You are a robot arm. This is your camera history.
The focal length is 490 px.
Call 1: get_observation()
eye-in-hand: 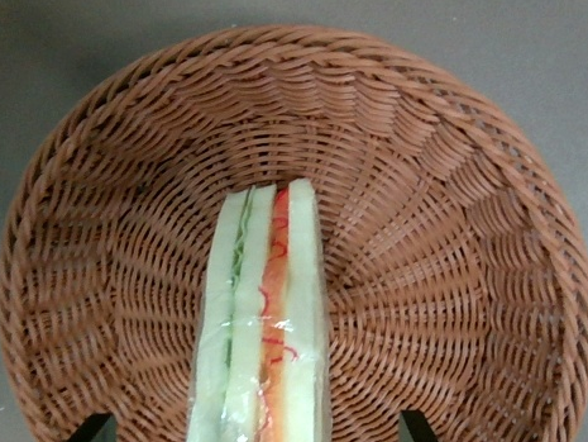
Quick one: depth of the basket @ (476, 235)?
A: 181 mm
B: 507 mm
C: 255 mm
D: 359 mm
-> C
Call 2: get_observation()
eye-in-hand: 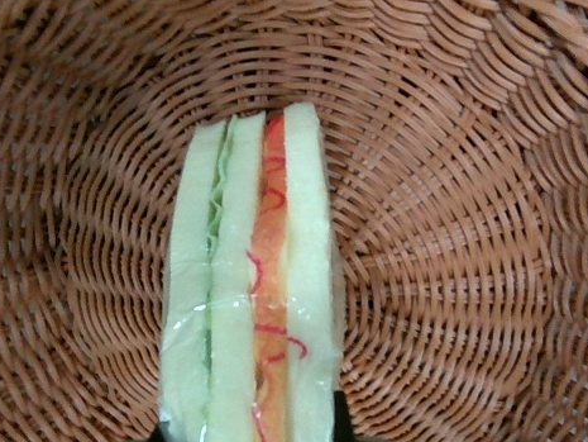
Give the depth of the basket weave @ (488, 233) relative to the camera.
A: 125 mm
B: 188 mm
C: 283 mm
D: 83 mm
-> B
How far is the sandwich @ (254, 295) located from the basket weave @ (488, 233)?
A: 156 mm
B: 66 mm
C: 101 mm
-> C
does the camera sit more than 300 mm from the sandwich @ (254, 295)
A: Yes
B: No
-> B
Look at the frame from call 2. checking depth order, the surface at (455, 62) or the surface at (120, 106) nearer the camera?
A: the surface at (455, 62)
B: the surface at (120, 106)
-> A
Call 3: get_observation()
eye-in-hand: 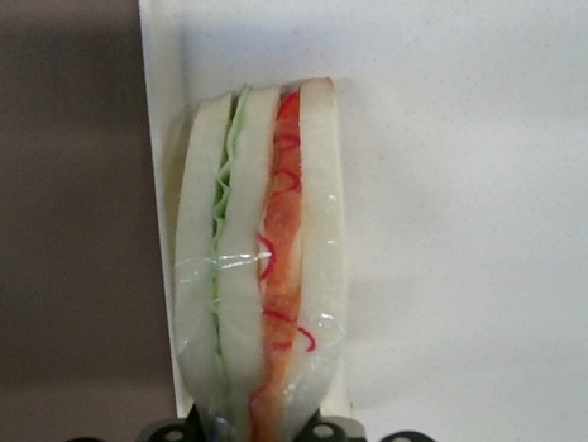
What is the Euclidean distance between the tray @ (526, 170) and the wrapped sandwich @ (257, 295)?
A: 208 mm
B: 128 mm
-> B
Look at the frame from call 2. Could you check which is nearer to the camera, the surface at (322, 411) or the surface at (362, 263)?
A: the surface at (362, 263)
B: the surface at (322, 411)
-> B
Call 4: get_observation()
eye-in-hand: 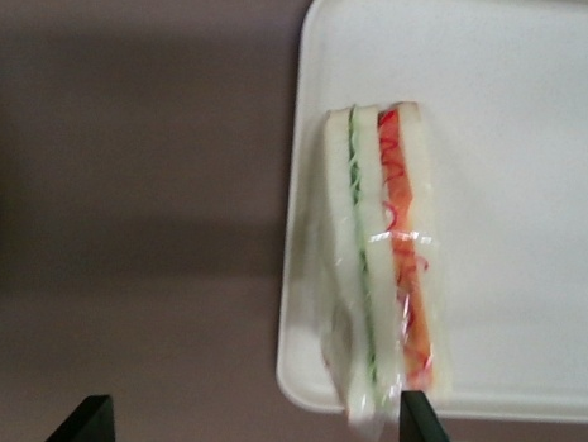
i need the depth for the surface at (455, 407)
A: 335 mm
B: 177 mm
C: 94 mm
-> A
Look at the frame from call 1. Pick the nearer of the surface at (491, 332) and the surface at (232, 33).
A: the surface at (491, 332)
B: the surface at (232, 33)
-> B
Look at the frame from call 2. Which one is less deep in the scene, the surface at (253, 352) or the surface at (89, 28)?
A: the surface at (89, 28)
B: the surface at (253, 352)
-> B
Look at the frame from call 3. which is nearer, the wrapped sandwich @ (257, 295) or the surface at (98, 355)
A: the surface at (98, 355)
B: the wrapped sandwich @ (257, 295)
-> B
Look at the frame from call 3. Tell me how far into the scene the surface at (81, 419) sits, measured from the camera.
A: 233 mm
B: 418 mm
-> A
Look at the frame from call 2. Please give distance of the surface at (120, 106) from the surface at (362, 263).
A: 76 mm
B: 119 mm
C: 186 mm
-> B
